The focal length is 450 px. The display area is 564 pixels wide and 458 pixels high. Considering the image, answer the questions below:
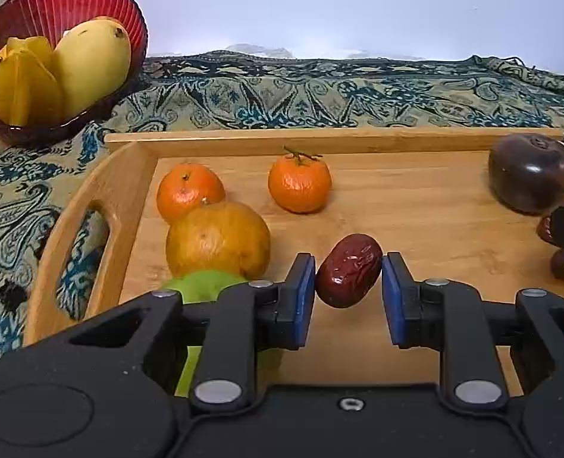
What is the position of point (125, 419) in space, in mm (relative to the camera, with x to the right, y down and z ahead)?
(-23, 28, 58)

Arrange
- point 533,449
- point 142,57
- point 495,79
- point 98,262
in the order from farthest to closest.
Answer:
point 495,79, point 142,57, point 98,262, point 533,449

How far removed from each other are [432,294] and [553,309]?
1.27 inches

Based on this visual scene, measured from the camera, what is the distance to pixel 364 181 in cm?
31.1

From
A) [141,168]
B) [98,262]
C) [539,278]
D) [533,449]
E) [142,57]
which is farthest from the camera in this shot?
[142,57]

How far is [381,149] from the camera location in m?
0.335

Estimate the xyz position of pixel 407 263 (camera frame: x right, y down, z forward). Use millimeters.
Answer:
(74, 21, 256)

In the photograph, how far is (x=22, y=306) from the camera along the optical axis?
0.798 ft

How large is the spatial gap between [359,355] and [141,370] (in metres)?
0.160

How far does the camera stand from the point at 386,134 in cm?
33.0

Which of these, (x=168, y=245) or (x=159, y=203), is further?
(x=159, y=203)

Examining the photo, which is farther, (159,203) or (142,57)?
(142,57)

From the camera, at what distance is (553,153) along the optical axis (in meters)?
0.257

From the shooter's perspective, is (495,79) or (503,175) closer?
(503,175)

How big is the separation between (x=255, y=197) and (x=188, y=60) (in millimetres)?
308

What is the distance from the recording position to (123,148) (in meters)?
0.309

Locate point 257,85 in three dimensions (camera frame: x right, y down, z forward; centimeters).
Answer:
(-2.5, -13.1, 39.8)

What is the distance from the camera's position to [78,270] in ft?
0.845

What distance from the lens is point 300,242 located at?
27.1cm

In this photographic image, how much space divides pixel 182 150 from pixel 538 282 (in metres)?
0.266

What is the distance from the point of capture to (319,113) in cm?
40.3

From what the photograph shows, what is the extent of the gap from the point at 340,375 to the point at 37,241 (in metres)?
0.216

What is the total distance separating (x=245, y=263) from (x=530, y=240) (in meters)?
0.188
